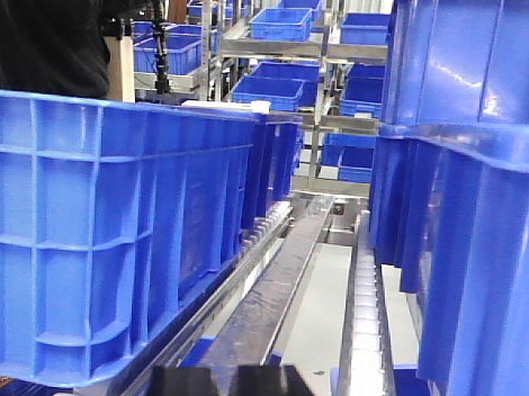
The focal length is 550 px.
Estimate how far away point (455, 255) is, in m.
0.308
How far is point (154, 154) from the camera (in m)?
0.349
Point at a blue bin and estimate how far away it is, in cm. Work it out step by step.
Position in the image: (63, 225)
Edge pixels: (52, 384), (78, 99)
Size in the image = sqrt((78 - 52)^2 + (384 - 99)^2) = 286 px
True size: about 16.1 cm
Depth = focal length * true size / size in the image = 550 * 16.1 / 286 = 31.0 cm
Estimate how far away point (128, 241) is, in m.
0.330
